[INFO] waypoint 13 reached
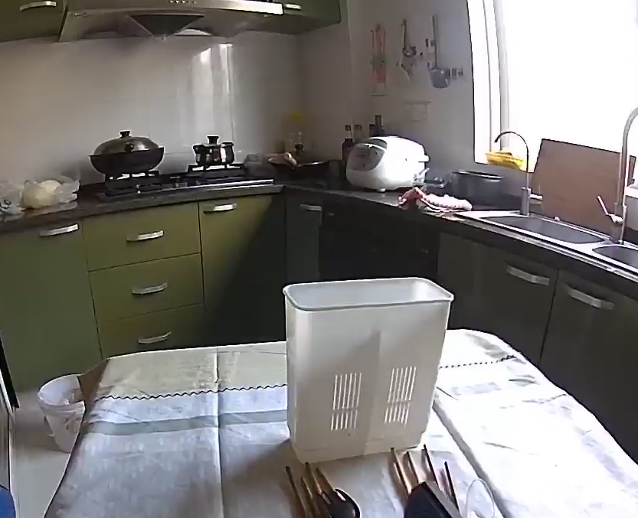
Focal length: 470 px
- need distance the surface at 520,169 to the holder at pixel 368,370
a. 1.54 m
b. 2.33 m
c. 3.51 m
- a
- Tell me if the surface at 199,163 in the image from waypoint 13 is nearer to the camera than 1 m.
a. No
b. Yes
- a
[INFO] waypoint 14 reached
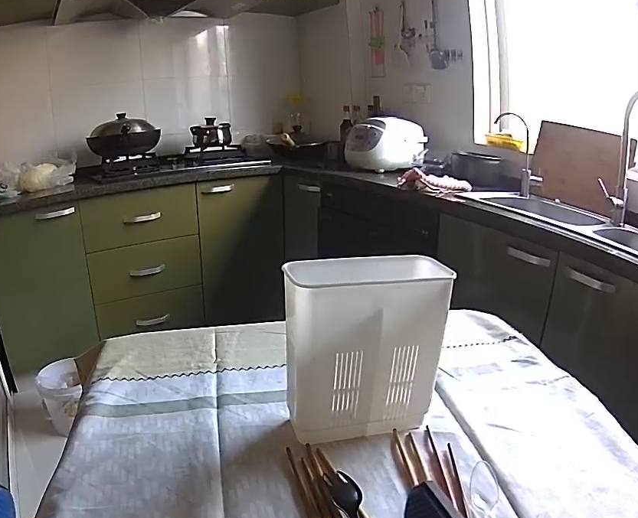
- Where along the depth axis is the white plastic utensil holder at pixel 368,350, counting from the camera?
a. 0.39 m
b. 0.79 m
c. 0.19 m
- a
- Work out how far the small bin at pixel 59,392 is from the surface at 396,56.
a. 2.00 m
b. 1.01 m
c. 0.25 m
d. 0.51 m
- a
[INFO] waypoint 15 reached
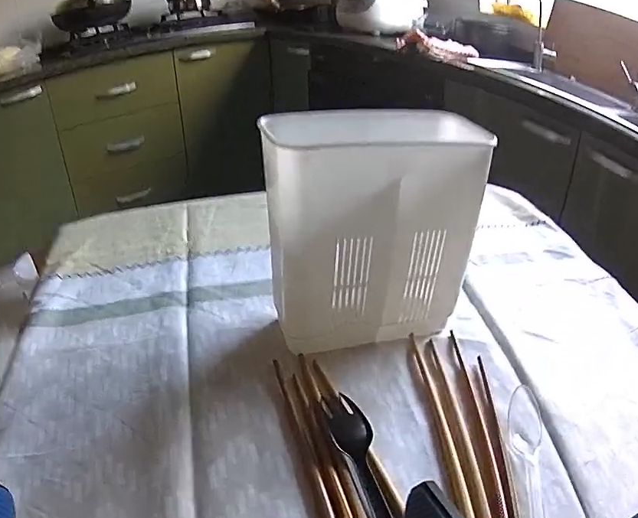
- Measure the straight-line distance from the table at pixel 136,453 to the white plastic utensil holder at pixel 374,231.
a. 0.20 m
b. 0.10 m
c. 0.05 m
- a
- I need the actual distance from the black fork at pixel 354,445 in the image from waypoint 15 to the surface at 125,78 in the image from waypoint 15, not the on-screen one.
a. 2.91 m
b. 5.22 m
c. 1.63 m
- c
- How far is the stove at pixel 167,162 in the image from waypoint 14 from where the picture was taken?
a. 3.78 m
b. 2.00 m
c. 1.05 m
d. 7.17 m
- b
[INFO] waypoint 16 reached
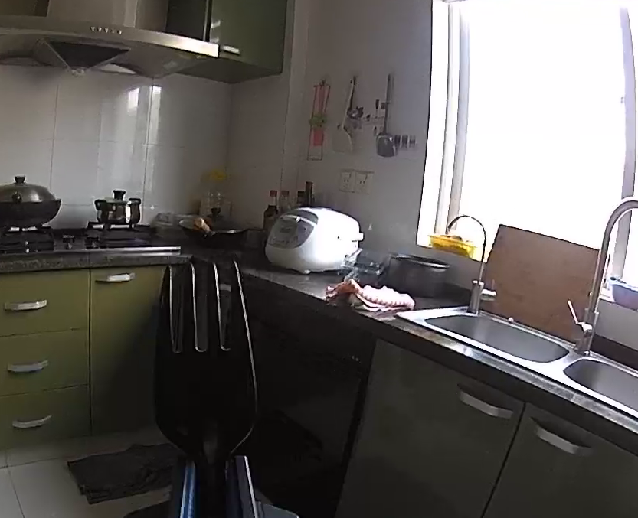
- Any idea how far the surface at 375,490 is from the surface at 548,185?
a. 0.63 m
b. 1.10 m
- b
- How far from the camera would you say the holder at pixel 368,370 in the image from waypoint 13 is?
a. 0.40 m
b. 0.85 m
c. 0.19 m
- a
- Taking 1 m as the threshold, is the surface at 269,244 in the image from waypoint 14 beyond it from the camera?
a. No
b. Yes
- b
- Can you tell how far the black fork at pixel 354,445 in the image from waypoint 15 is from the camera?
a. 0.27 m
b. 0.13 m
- a
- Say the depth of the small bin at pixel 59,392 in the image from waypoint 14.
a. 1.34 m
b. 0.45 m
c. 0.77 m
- a
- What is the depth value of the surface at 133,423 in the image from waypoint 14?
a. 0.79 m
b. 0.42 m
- b
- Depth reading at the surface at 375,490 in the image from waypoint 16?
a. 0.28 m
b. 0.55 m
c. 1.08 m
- c
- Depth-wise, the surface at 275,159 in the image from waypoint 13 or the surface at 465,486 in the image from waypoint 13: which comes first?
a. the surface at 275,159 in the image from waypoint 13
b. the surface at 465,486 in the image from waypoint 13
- b
